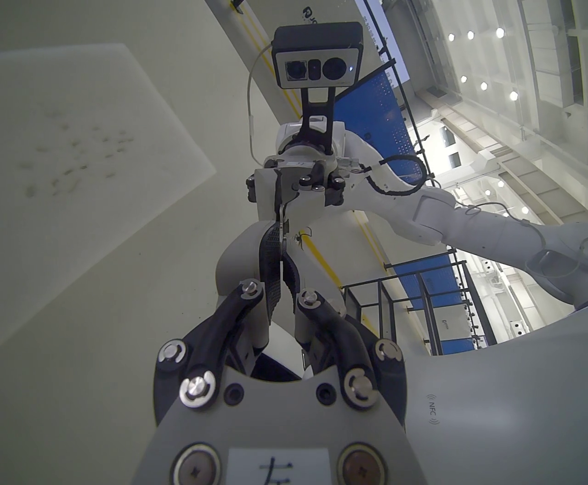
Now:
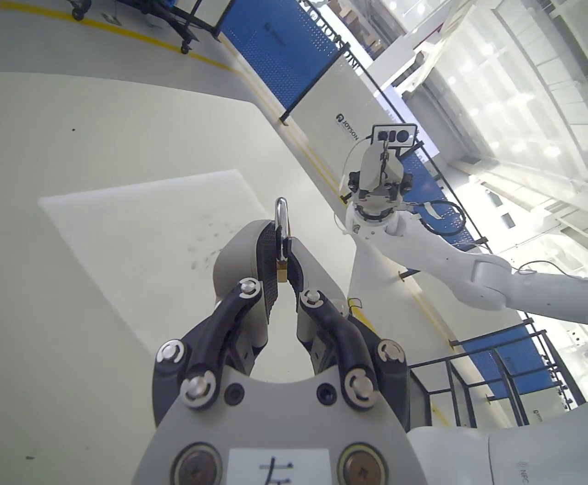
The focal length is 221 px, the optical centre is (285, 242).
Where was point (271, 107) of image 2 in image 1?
out of view
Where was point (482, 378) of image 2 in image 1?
[406, 295]
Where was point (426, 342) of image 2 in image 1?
[364, 266]
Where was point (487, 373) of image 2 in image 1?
[411, 291]
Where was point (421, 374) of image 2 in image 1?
[356, 291]
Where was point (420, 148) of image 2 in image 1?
[391, 67]
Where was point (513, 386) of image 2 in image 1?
[430, 303]
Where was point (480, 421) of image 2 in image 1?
[399, 328]
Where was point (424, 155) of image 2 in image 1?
[394, 78]
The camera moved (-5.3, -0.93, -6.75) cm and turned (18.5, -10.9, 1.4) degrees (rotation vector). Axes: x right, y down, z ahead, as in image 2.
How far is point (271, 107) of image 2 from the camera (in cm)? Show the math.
In image 1: out of view, so can't triangulate
Depth by eye ~ 284.4 cm
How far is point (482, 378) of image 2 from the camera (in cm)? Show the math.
In image 1: (406, 295)
Lens distortion: too large to triangulate
Depth by eye ~ 298.4 cm
